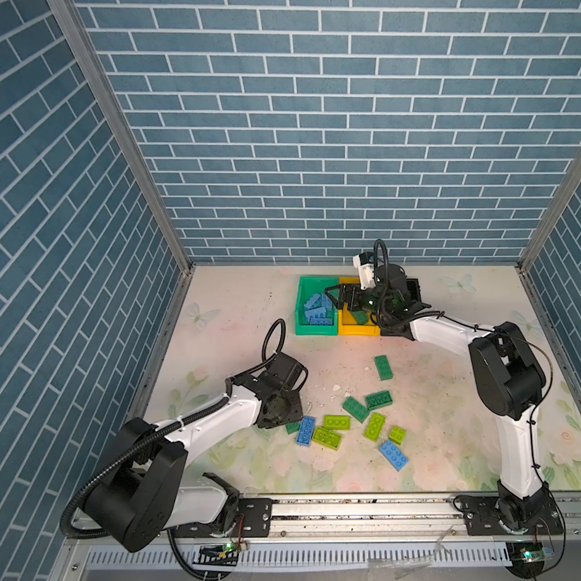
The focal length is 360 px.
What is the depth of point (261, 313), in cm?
111.5
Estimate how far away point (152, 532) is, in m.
0.43
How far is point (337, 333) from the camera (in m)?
1.02
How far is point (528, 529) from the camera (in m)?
0.73
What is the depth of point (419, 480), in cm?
80.9
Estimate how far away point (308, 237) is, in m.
1.18
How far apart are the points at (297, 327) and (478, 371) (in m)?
0.57
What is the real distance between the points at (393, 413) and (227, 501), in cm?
43.3
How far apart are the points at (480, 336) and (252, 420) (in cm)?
40.7
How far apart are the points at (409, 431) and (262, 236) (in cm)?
75.0
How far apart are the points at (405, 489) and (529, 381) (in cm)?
40.4
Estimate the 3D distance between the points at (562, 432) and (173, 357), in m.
1.05
